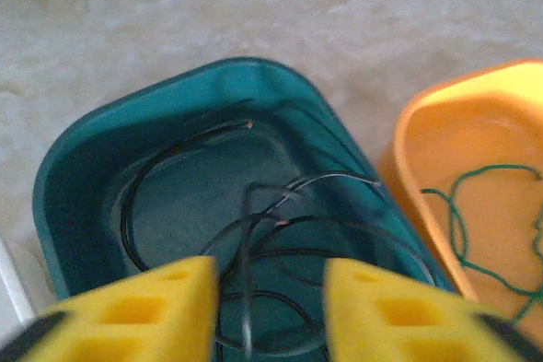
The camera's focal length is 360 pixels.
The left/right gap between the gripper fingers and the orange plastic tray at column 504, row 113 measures 18.6 cm to the right.
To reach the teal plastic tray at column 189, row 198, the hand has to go left.
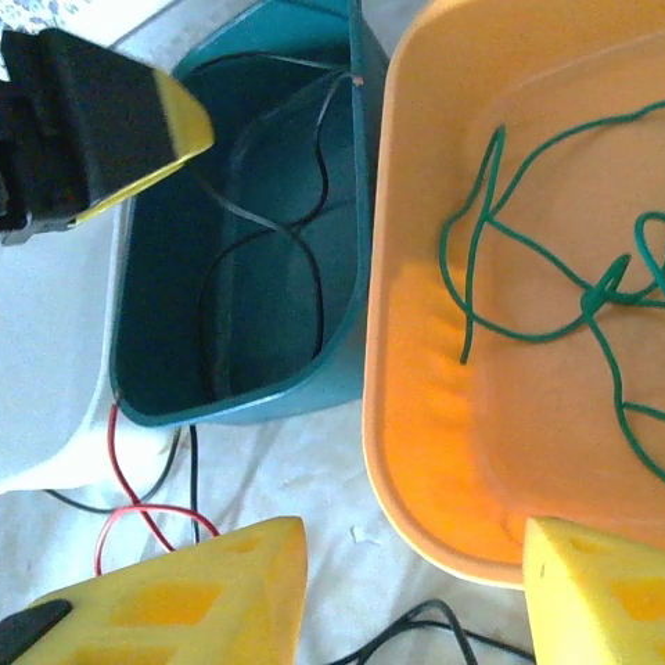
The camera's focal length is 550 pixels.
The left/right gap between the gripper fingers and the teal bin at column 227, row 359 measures 11.1 cm to the left.
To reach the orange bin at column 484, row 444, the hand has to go right.
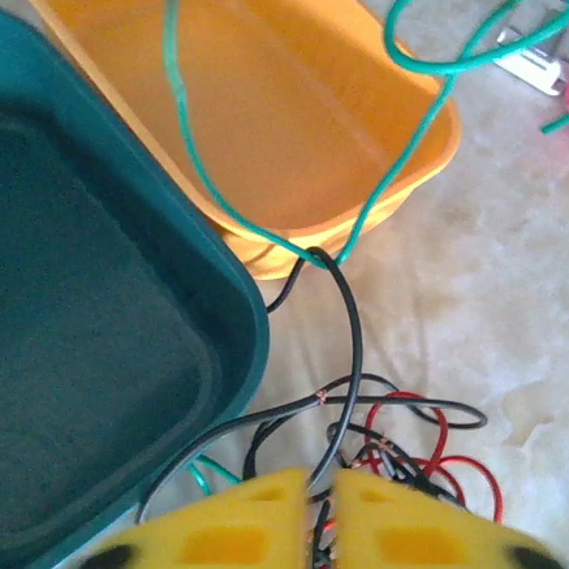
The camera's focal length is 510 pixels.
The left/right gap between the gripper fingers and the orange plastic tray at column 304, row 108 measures 1.2 cm to the left.
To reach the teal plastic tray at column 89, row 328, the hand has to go left.
